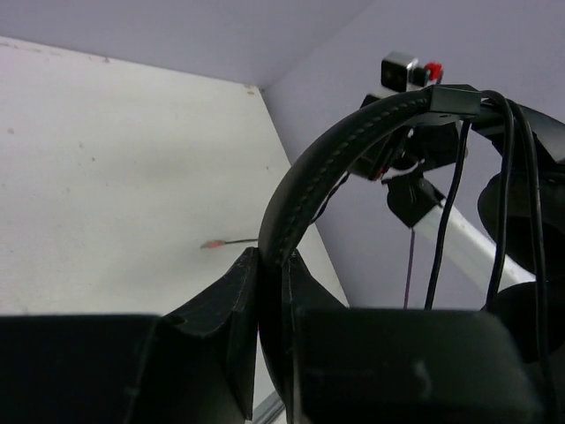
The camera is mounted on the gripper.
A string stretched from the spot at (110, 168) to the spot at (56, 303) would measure 228 mm.
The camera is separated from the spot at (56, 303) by 441 mm.
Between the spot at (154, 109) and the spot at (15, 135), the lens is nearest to the spot at (15, 135).
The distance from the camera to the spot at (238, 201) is 759 mm.
